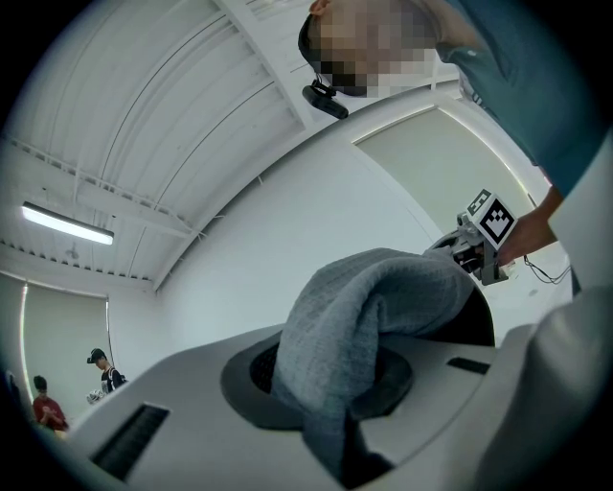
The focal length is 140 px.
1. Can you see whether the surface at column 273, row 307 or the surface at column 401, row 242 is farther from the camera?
surface at column 273, row 307
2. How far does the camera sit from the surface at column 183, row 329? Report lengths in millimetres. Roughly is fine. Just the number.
1603
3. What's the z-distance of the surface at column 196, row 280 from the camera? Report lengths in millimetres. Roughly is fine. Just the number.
1607
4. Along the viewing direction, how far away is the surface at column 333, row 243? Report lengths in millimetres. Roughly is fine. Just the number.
1066
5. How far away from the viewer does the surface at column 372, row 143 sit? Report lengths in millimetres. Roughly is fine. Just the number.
1208
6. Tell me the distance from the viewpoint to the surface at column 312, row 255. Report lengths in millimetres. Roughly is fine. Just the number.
1115
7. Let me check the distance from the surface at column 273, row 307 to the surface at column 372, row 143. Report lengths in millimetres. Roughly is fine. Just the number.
1836
